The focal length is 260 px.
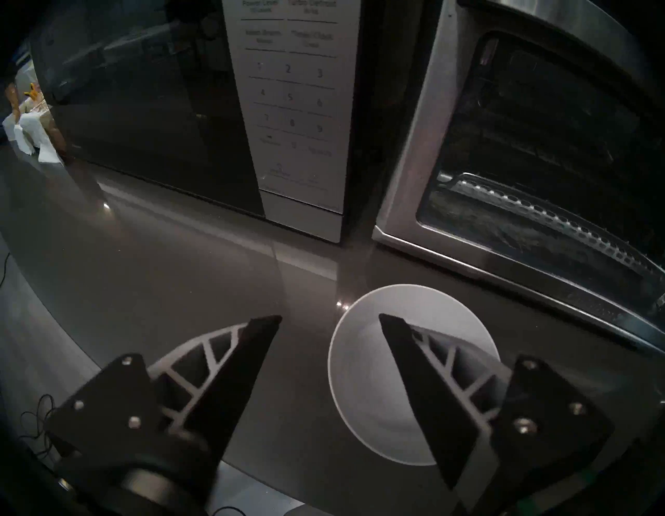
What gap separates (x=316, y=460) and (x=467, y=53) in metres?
0.262

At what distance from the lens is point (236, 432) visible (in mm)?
169

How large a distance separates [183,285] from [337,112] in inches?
8.19

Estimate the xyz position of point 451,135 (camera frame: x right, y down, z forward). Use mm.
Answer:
(71, -68, 138)

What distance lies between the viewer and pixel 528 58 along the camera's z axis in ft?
0.301

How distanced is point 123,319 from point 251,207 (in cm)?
16.6

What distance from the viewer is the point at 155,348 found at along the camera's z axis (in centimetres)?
20.1

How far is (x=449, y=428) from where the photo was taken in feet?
0.207

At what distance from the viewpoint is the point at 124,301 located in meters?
0.224

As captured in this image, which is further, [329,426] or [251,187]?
[251,187]

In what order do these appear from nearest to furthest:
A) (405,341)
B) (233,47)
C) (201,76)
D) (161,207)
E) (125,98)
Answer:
(405,341), (233,47), (201,76), (125,98), (161,207)

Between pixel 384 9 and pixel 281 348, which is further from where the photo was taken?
pixel 281 348

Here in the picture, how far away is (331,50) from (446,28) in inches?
2.33

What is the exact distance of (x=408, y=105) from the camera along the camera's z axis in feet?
0.455

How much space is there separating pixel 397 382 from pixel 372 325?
48mm

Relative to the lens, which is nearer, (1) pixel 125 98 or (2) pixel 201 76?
(2) pixel 201 76

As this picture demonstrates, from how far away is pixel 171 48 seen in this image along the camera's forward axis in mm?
152

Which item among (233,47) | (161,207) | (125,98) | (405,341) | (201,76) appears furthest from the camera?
(161,207)

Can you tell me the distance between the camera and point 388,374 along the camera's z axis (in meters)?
0.195

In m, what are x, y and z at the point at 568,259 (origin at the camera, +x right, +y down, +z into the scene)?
(0.235, 0.007, 0.213)

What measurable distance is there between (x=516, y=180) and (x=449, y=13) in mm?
99

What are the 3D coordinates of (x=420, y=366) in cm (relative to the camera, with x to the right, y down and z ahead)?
(3.1, 3.9, 8.3)

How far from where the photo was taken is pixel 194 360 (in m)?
0.076
